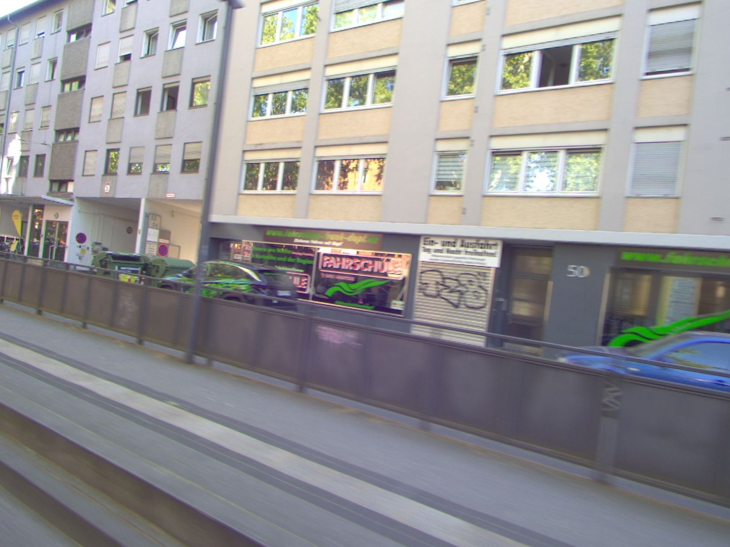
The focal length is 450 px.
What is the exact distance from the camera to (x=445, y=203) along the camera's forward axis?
13670 mm

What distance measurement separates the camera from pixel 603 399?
3519 mm

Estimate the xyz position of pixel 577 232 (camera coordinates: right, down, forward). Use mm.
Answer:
(5393, -1007, 11827)

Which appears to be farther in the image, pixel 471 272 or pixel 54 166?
pixel 54 166

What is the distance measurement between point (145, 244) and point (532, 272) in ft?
55.7

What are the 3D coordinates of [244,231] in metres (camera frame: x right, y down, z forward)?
(-4.73, -1.58, 17.48)

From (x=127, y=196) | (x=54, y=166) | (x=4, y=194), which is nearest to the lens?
(x=127, y=196)

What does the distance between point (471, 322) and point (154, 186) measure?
50.7ft

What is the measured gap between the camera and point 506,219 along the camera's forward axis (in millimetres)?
12789

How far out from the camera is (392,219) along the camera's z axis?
1434 cm

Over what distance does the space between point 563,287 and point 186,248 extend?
18125 mm

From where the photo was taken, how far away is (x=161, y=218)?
21.4 metres

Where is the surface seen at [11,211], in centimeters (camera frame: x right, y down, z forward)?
(-2306, -388, 2825)

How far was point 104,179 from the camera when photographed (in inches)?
877

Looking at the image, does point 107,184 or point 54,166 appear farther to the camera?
point 54,166

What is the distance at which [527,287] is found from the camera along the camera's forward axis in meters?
13.5

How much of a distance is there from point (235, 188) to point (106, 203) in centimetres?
1145

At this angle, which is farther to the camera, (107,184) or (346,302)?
(107,184)

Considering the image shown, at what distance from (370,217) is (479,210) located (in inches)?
140

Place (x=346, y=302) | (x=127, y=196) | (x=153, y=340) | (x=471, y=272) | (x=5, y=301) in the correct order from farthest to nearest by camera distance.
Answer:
(x=127, y=196) > (x=346, y=302) > (x=471, y=272) > (x=5, y=301) > (x=153, y=340)

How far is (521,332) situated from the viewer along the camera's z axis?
13.5m

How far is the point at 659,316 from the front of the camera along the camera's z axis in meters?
11.4

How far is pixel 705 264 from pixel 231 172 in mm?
15323
